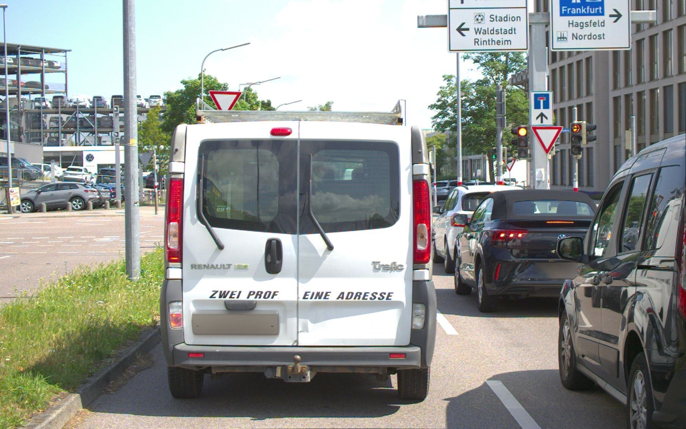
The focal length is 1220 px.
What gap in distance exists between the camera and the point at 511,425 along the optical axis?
796 cm

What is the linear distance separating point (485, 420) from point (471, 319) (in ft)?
20.2

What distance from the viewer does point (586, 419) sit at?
8285mm

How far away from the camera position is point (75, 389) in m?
8.34

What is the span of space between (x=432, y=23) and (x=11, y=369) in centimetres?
2430

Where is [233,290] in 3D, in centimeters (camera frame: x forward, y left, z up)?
(805, 70, -52)

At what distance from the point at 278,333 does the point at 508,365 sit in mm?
3203

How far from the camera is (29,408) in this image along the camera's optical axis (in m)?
7.50

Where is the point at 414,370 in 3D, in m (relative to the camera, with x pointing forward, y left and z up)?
(7.94, -0.48, -1.03)

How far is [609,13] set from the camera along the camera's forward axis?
3157 centimetres

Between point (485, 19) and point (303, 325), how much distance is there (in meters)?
24.4

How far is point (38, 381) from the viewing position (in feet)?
26.4

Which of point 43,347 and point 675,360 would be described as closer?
point 675,360

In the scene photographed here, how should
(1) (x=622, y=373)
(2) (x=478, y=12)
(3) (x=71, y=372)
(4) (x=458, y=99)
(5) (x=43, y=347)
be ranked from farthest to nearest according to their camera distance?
(4) (x=458, y=99) > (2) (x=478, y=12) > (5) (x=43, y=347) > (3) (x=71, y=372) > (1) (x=622, y=373)

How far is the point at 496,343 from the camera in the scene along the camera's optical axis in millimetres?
12124

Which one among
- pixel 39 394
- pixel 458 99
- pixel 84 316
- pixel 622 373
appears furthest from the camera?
pixel 458 99

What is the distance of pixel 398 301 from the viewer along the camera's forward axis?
8026mm

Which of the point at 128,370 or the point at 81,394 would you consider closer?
the point at 81,394

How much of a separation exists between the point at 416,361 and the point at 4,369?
3244mm

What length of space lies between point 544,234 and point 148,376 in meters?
6.14

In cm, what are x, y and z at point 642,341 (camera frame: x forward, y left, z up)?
(694, -171, -74)

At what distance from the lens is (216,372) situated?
8562 millimetres

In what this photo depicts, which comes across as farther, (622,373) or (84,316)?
(84,316)
